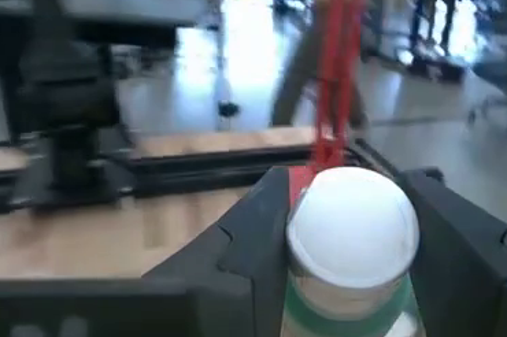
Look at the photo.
Give me the width of the white cap @ column 351, row 230, please. Report lengths in m. Tell me briefly.
It measures about 0.025 meters.
From where this photo was taken, how far away is the white cap @ column 351, row 230? Report lengths in m. Tell me briefly.
0.088 meters.
